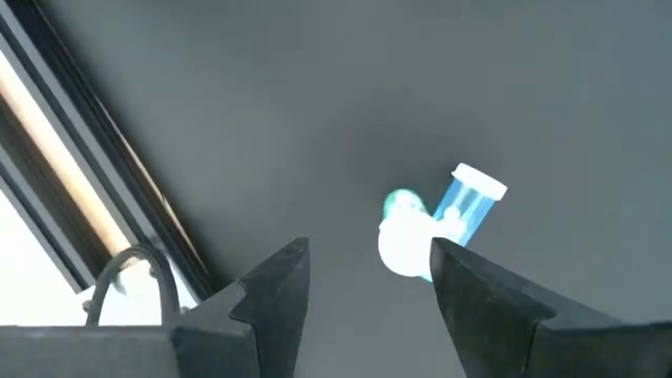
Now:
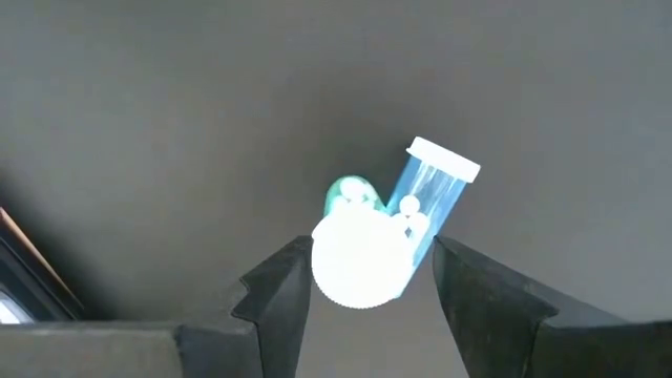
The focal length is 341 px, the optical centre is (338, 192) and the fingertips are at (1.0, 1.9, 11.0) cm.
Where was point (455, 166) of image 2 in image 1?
[487, 187]
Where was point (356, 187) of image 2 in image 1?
[407, 198]
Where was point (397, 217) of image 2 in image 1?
[441, 222]
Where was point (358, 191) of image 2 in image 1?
[408, 201]
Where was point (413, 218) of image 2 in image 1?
[453, 224]
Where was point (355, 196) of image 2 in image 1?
[406, 205]
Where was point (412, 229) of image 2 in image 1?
[452, 231]
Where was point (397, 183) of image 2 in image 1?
[443, 196]
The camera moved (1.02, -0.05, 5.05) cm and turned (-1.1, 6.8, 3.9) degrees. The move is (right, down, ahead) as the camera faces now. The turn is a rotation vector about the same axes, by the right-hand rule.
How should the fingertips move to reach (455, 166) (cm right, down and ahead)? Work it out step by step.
Same point in image 1: (487, 187)
Lens distortion: small, but the shift is too small to rely on once the turn is undone
Estimated depth ≈ 12.1 cm
Right of the camera = (x - centre x) × depth / focal length = (455 - 338) × 12.1 / 341 = 4.2 cm
Down from the camera = (y - centre y) × depth / focal length = (166 - 192) × 12.1 / 341 = -0.9 cm
Offset = (right, down, depth) - fingertips = (4.2, -0.9, 12.1) - (1.0, 1.9, 11.0) = (3.2, -2.8, 1.1) cm
If I closed now, would that point be between the fingertips? no
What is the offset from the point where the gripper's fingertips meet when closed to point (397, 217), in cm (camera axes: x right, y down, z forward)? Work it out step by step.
Same point in image 1: (441, 222)
Lens distortion: small
Without the rotation = (441, 222) rotated by (1.1, -6.8, -3.9) degrees = (400, 209)
Parallax in y = 209 - 217 = -8 px, too small to triangulate
Estimated depth ≈ 12.9 cm
Right of the camera = (x - centre x) × depth / focal length = (397 - 338) × 12.9 / 341 = 2.2 cm
Down from the camera = (y - centre y) × depth / focal length = (217 - 192) × 12.9 / 341 = 0.9 cm
Offset = (right, down, depth) - fingertips = (2.2, 0.9, 12.9) - (1.0, 1.9, 11.0) = (1.2, -1.0, 1.9) cm
If I closed now, would that point be between the fingertips? no
